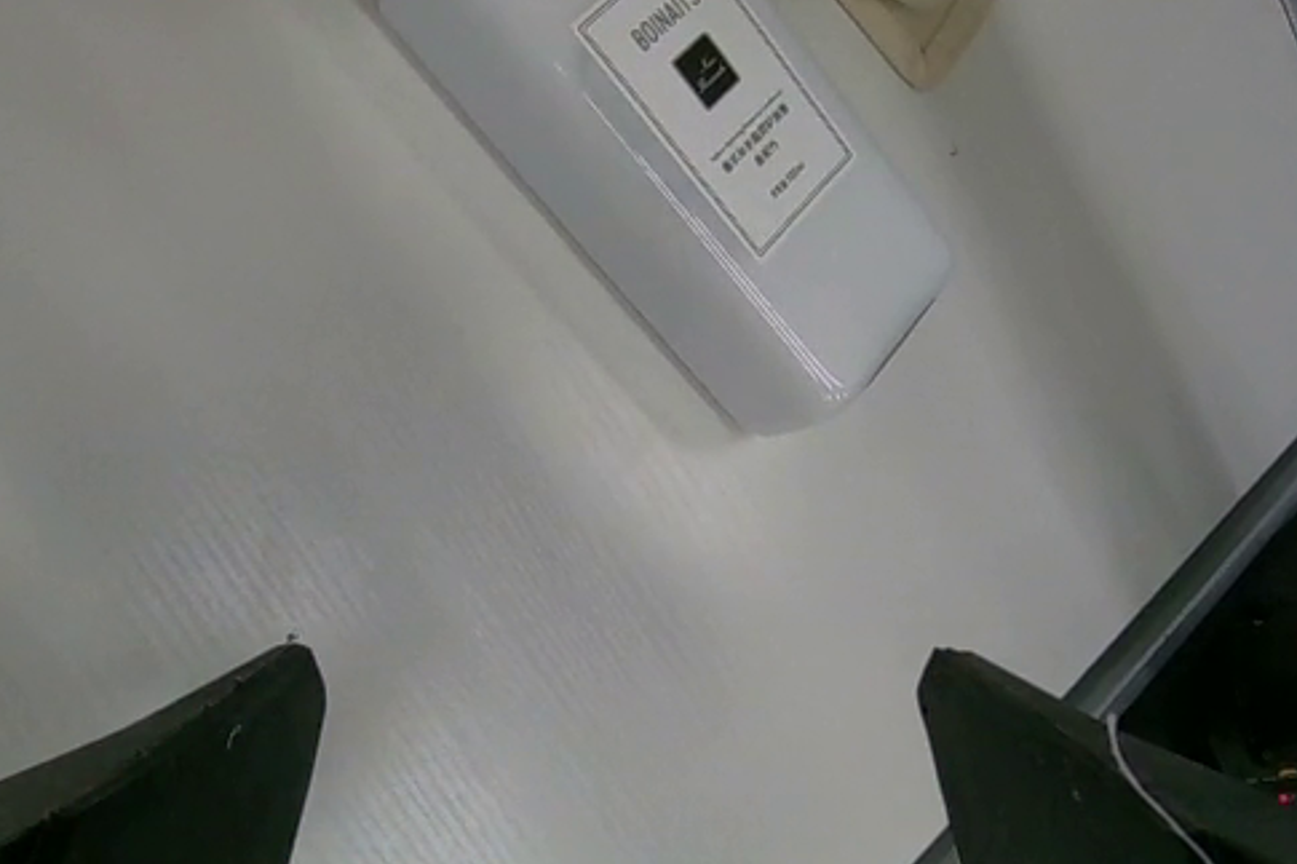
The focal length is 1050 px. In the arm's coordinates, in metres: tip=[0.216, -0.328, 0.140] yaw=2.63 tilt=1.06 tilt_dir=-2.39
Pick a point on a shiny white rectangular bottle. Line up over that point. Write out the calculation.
Shiny white rectangular bottle: at (603, 36)
Where the gripper would land: (386, 674)
Gap right in the image: about 0.034 m
Gap up in the image: about 0.158 m
Image right, in the arm's axes = (cos(yaw), sin(yaw)) = (cos(2.63), sin(2.63)) = (-0.872, 0.490)
Image up, in the arm's axes = (-sin(yaw), cos(yaw)) = (-0.490, -0.872)
Move = gap right * image right + gap up * image up = 0.034 * (-0.872, 0.490) + 0.158 * (-0.490, -0.872) = (-0.107, -0.121) m
Target = tip + move = (0.216, -0.328) + (-0.107, -0.121) = (0.109, -0.449) m
Length of the move = sqrt((-0.107)^2 + (-0.121)^2) = 0.162 m
Lined up already (within 0.02 m)? 0.162 >= 0.02, so no
